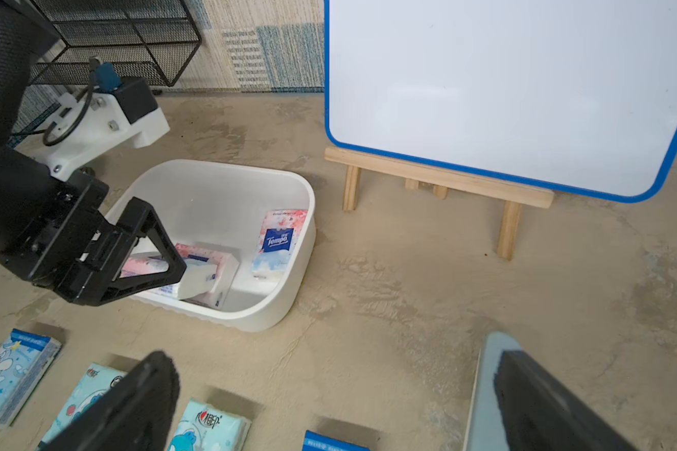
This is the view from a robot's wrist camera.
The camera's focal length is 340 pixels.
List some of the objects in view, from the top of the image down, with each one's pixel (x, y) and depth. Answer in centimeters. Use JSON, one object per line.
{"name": "white plastic bin", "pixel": [223, 207], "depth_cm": 47.0}
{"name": "pink tissue pack", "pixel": [280, 230], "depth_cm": 39.4}
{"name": "blue tissue pack", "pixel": [97, 379], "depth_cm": 32.2}

